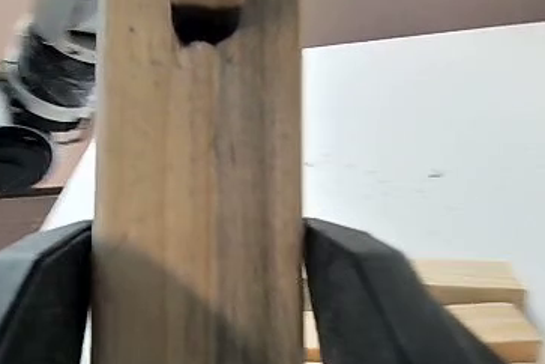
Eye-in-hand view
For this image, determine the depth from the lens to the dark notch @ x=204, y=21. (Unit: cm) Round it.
~9 cm

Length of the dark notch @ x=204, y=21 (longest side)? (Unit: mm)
~13 mm

